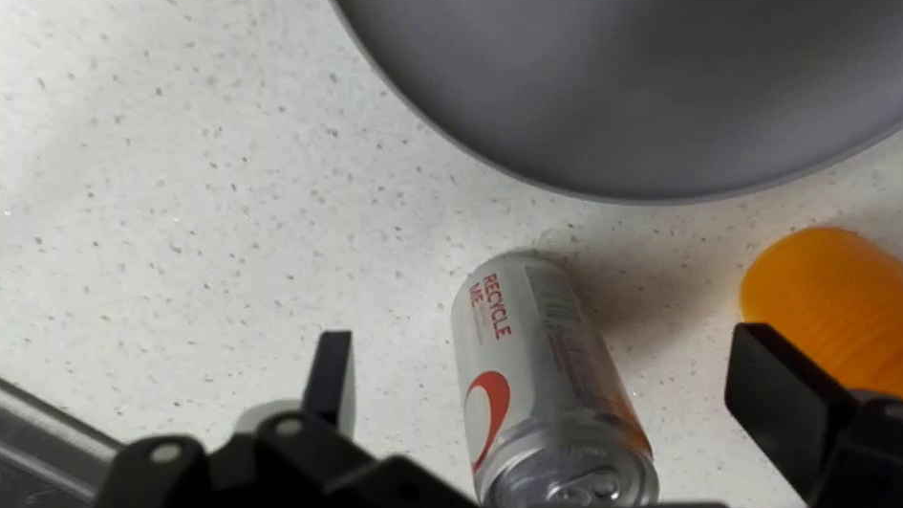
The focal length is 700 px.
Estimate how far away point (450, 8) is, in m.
0.230
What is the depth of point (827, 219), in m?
0.288
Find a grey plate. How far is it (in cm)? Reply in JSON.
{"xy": [677, 70], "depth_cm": 24.6}
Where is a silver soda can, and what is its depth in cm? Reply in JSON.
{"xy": [559, 448], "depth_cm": 20.3}
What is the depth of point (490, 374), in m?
0.235
